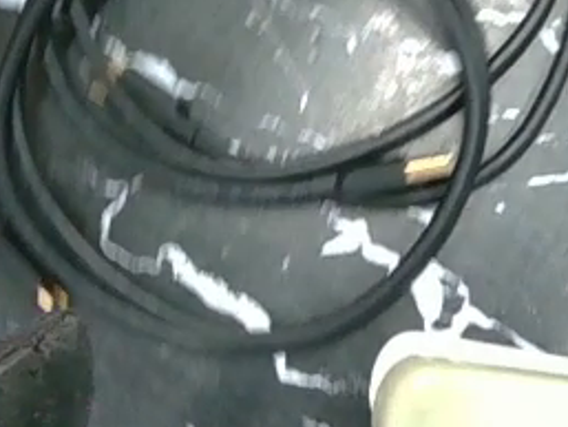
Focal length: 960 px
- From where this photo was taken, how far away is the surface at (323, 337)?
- about 27.0 cm
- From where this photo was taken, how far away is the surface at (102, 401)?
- about 28.3 cm
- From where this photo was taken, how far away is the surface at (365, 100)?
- about 27.4 cm
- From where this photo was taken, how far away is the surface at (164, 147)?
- about 27.1 cm
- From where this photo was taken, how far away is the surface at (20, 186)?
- about 28.0 cm
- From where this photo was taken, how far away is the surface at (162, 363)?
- about 28.0 cm
